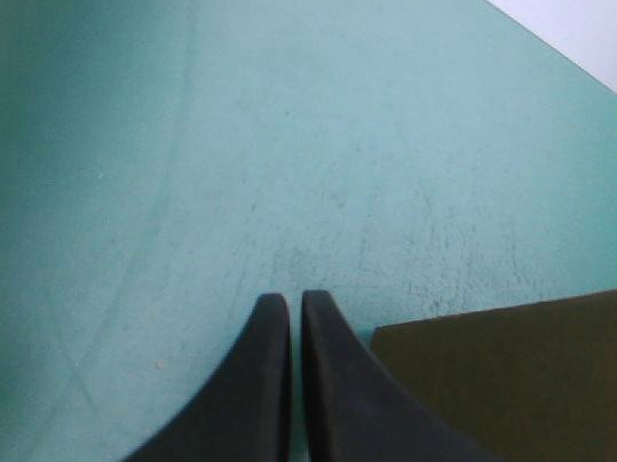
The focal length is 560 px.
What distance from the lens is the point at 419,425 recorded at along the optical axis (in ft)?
0.240

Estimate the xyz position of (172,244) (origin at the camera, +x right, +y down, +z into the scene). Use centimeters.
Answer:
(-8.3, 0.8, 34.5)

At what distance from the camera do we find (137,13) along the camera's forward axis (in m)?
0.370

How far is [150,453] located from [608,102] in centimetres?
68.8

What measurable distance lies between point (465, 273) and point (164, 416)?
0.260 m

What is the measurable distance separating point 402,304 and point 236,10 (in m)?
0.251

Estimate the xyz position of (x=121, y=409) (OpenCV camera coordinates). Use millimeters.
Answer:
(-100, 96, 311)

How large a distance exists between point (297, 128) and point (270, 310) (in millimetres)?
317

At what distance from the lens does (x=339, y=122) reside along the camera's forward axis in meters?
0.433

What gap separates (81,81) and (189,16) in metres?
0.096

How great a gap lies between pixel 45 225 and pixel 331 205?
0.192 meters

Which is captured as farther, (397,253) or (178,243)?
(397,253)

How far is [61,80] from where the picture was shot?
33.3 centimetres

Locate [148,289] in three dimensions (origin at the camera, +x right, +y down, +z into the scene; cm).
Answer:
(-9.3, 3.4, 33.1)

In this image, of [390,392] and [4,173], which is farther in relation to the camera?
[4,173]

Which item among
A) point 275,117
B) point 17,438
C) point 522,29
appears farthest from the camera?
point 522,29

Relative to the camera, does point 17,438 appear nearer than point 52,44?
Yes

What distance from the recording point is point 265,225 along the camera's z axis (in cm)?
38.0

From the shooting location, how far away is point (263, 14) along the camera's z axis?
1.380 feet

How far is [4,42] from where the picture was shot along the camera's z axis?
32.1 centimetres

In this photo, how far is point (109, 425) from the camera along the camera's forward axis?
30.6cm

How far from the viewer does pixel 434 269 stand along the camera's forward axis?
1.477 ft

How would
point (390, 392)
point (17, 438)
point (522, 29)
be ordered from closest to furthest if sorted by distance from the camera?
point (390, 392) → point (17, 438) → point (522, 29)
